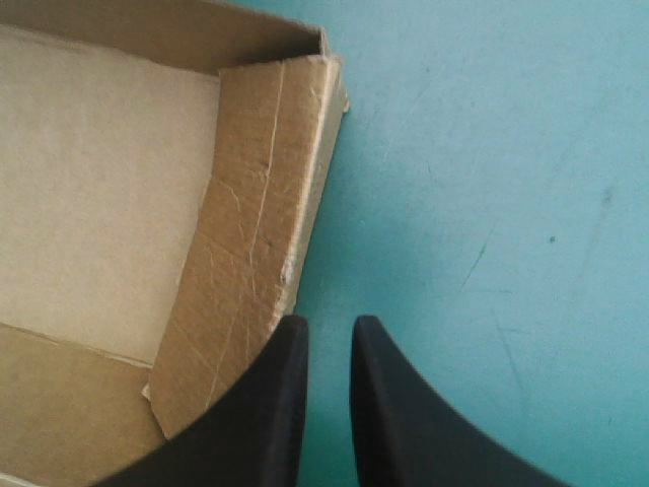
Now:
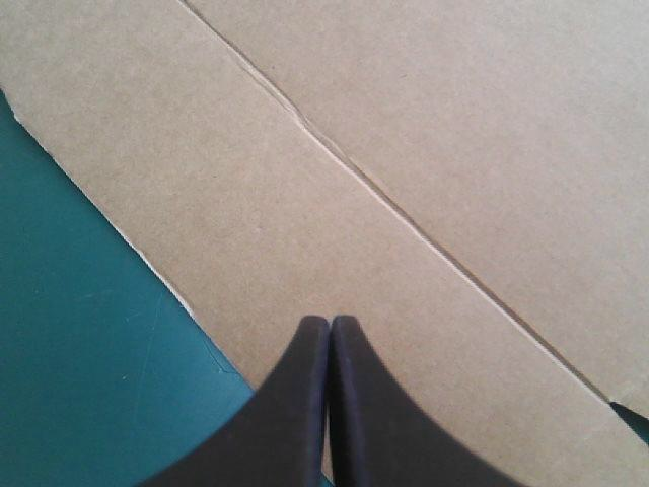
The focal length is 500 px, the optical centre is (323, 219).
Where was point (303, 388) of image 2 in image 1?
on the gripper
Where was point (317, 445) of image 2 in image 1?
on the gripper
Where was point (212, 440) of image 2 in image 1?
on the gripper
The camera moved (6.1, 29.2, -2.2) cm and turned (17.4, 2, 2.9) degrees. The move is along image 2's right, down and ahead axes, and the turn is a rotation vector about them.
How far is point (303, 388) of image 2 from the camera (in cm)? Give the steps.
Same point in image 1: it moves with the camera, so can't triangulate
Estimated depth ~ 8.5 cm
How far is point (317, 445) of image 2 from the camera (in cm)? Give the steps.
Same point in image 1: it moves with the camera, so can't triangulate
Estimated depth ~ 6.9 cm
